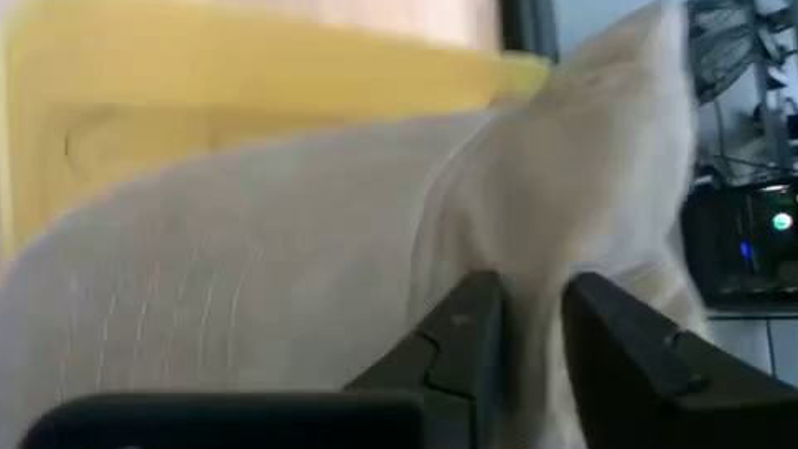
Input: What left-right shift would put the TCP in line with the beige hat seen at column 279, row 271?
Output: 0.054 m left.
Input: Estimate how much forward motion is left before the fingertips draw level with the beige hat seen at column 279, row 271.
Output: Roughly 0.006 m.
